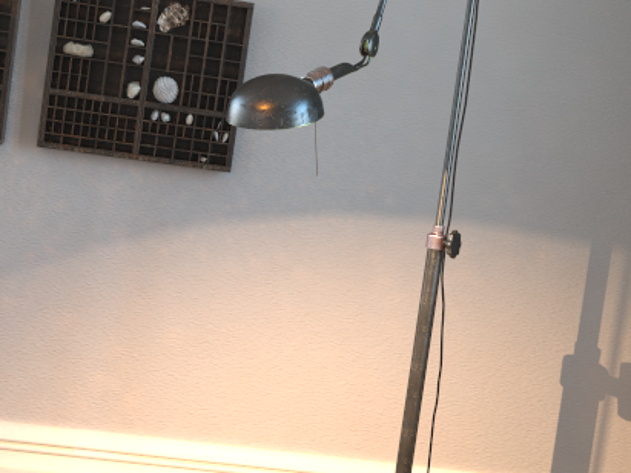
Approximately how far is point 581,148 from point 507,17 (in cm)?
38

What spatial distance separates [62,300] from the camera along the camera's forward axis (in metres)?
3.35

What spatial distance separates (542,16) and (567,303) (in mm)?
735

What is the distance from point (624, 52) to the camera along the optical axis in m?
3.44

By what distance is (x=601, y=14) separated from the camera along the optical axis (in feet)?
11.2

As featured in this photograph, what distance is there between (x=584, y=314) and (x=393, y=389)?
53cm

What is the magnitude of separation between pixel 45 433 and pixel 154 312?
0.40 meters

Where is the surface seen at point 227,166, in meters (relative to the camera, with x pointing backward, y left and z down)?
(-3.30, 0.21, -0.17)

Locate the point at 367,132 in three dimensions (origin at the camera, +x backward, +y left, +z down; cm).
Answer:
(-339, -13, -26)

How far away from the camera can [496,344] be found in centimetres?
349

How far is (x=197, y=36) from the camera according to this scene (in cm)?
329

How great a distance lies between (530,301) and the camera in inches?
137

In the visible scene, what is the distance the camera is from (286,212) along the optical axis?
3.39m

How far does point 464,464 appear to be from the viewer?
351cm

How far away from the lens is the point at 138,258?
3.36 metres

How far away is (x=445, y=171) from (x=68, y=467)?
4.36 ft

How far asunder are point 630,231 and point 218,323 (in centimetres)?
108

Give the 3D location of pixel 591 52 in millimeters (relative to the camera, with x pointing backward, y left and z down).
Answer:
(-3433, -701, -466)
